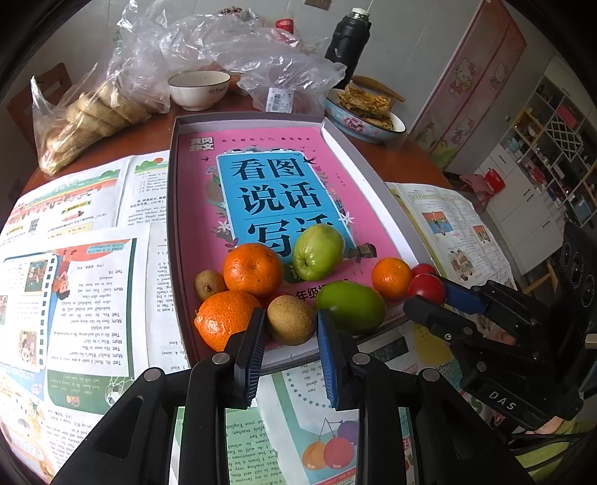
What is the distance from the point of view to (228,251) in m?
0.188

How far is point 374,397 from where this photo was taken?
0.060 meters

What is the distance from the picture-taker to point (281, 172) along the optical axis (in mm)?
257

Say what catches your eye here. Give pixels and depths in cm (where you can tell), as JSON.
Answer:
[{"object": "black flask", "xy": [349, 44]}, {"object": "grey shallow box", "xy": [171, 208], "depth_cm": 16.9}, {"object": "green fruit", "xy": [351, 305], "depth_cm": 14.3}, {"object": "white bowl", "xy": [197, 87], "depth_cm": 26.4}, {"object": "brown kiwi", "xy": [290, 319], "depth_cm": 11.2}]

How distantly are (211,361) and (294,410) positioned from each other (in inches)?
3.96

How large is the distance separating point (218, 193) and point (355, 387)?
0.207 metres

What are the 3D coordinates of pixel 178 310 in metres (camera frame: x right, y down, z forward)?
(-0.071, 0.034, 0.126)

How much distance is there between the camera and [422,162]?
0.426 m

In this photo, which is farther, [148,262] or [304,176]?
[304,176]

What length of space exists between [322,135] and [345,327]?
29.9cm

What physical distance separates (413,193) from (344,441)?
35.3 centimetres

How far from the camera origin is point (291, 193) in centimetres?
24.0

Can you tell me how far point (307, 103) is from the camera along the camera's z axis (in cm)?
31.2

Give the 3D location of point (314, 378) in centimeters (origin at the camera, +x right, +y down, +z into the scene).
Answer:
(1.6, 9.5, 15.8)

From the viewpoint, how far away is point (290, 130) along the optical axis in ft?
1.012

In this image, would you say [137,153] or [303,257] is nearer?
[303,257]

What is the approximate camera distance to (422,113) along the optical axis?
125.5cm
